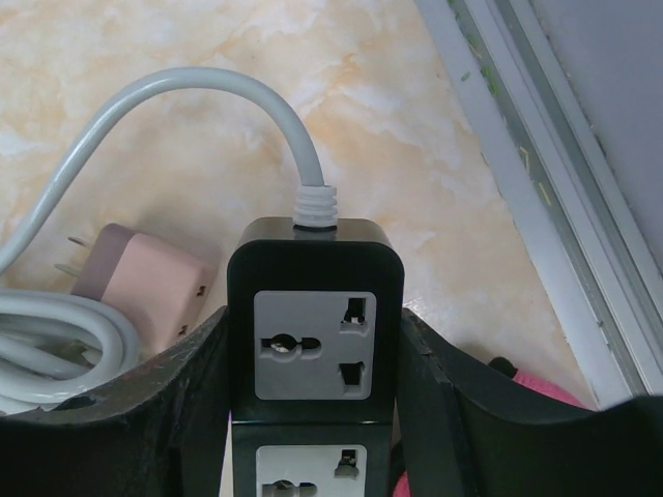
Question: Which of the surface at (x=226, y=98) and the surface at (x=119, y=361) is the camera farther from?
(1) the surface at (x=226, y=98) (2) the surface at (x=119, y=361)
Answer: 1

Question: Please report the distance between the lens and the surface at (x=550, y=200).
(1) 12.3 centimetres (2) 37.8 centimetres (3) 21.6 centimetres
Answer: 3

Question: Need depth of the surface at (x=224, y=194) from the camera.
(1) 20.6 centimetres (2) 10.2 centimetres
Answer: 1

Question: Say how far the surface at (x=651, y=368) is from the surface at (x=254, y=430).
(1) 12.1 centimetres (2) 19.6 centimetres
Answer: 2

